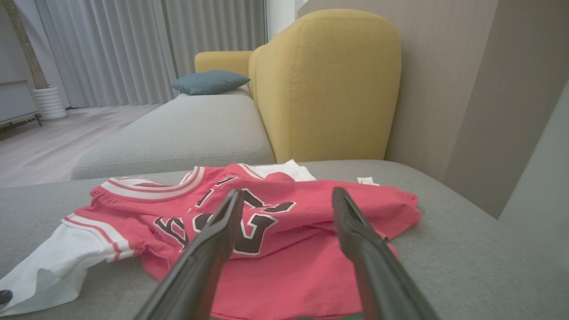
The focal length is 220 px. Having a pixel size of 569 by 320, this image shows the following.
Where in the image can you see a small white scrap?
(367, 181)

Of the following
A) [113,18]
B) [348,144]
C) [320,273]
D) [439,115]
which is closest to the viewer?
[320,273]

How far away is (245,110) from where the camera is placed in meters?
1.035

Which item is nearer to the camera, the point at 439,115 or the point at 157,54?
the point at 439,115

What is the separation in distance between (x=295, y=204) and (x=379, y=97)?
43.3 centimetres

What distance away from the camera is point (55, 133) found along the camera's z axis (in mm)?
2026

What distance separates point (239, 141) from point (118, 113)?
9.980 feet

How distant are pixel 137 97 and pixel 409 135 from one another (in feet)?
12.706

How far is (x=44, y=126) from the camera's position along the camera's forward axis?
227.4 cm

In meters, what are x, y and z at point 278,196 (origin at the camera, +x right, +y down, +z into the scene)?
(-0.007, 0.023, 0.270)

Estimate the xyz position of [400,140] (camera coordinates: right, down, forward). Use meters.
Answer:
(0.312, -0.102, 0.589)

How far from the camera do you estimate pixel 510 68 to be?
378 millimetres

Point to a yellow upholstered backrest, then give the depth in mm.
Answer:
(329, 84), 500 mm

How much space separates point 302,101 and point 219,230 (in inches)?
19.04

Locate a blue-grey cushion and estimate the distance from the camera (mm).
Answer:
[209,82], 1546 mm

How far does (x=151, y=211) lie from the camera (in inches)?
10.28

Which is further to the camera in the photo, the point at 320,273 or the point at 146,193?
the point at 146,193

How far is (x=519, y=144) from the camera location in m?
0.469

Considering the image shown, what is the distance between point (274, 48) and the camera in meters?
0.679

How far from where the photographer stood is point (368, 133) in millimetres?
572
